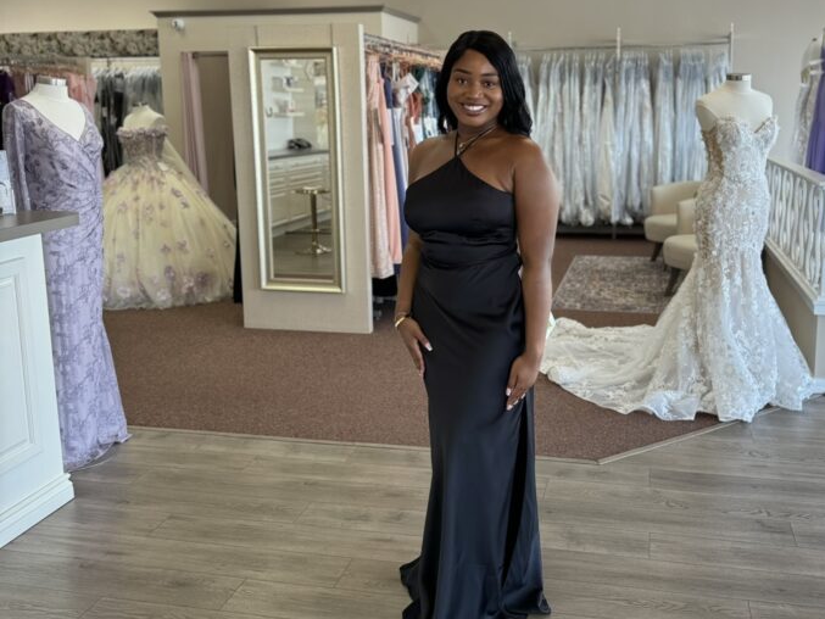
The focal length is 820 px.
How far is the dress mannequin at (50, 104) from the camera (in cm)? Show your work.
Opposite edges: (33, 85), (85, 128)
Real size ≈ 28.2 cm
Apparent size = √((85 − 33)² + (128 − 85)²) = 67 px
Distance = focal length × real size ÷ apparent size = 820 × 28.2 ÷ 67 = 345.1 cm
